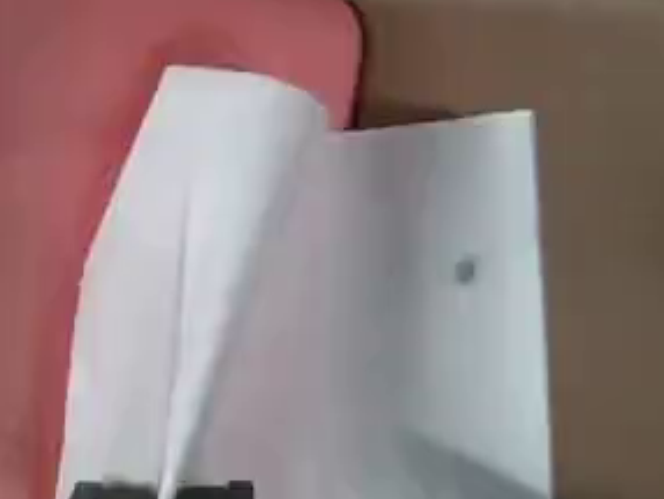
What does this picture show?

It shows a blurry close-up of a folded or creased white sheet with a small dark spot, lying over a reddish-pink object and a brown surface.

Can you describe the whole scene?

A white, paper-like sheet with folds fills the middle of the view, with a small dark spot on its right side. A reddish-pink object with a rounded corner is on the left, and a plain brown surface is on the right. Small dark shapes poke in at the bottom edge, and the image is blurry.

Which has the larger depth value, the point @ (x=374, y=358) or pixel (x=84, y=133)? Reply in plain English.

Out of the point @ (x=374, y=358) and pixel (x=84, y=133), the one further from the camera is the point @ (x=374, y=358).

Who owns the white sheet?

The photo can't tell me who owns it.

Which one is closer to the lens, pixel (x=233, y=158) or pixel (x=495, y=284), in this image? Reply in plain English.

Out of pixel (x=233, y=158) and pixel (x=495, y=284), closest to the camera is pixel (x=233, y=158).

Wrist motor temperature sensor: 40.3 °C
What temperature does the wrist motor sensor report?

The wrist motor sensor reports 40.3 °C.

